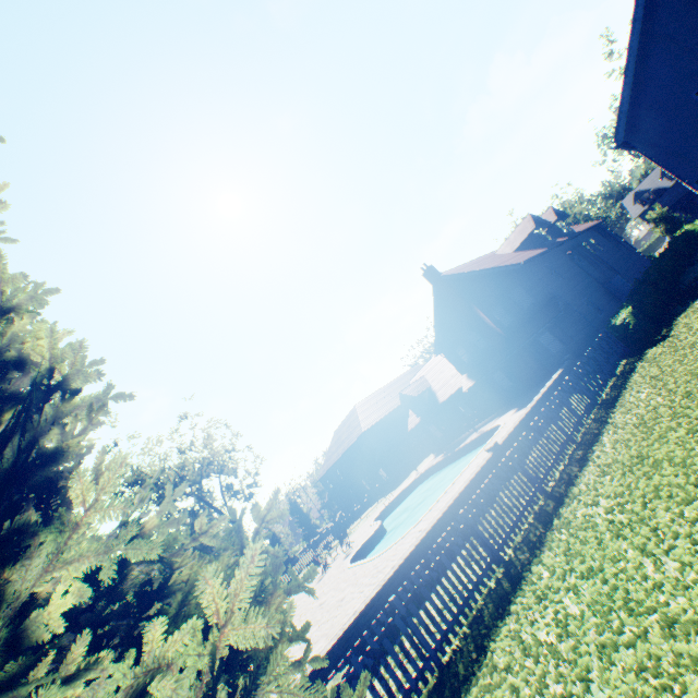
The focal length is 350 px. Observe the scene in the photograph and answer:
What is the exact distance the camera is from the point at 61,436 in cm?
301

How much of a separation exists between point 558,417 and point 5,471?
12369 mm

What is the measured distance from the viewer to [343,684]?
2.40 meters

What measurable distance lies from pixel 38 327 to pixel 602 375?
15900 millimetres

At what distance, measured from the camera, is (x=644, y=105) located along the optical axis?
14531 millimetres

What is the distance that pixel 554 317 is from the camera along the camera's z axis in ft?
72.8

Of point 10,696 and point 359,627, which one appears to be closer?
point 10,696

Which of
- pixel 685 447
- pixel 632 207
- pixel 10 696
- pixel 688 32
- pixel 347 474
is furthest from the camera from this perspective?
pixel 632 207

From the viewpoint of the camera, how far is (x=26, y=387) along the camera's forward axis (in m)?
3.25

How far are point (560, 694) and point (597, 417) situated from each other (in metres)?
8.87

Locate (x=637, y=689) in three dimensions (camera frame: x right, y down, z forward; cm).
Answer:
(287, 339, 347)

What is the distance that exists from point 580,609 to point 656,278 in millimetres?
21120

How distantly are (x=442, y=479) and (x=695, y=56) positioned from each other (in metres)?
28.0

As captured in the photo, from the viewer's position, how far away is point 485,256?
106 feet

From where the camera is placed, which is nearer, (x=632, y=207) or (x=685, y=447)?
(x=685, y=447)

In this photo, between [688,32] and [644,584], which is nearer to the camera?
[644,584]

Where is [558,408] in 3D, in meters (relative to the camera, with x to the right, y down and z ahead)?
(6.66, 1.89, 11.08)

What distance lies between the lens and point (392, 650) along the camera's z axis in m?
5.88

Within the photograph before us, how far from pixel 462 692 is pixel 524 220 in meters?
31.6

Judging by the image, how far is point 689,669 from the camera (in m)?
3.30

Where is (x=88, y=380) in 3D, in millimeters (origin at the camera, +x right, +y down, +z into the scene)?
(-2326, 278, 3121)

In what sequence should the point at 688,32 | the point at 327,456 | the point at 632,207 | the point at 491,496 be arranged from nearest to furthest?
the point at 491,496 < the point at 688,32 < the point at 327,456 < the point at 632,207

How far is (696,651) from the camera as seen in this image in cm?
341
